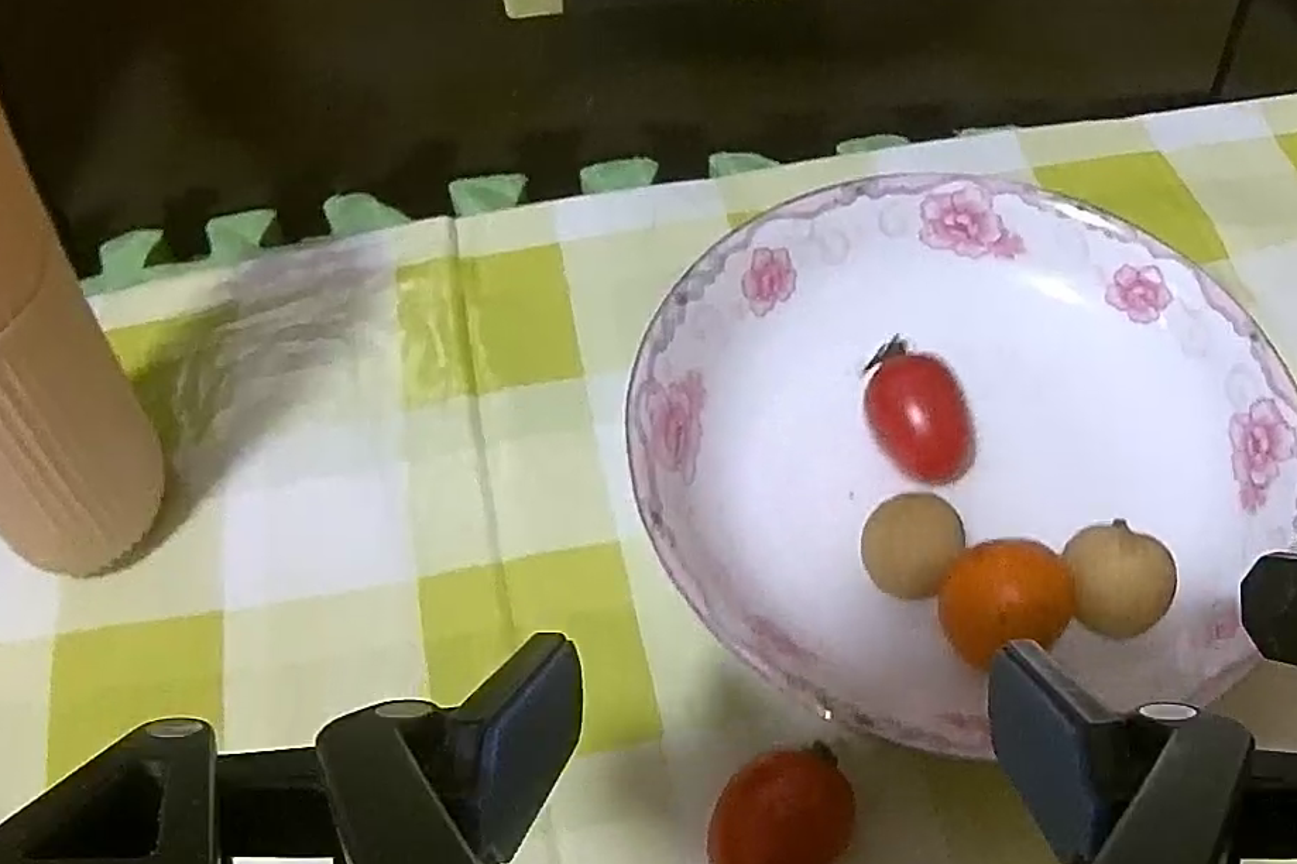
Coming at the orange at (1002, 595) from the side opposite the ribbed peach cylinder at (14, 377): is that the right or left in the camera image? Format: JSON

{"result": "right"}

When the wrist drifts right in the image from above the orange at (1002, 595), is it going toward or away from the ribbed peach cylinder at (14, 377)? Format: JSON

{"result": "away from"}

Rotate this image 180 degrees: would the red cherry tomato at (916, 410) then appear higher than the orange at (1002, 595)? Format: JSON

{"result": "no"}

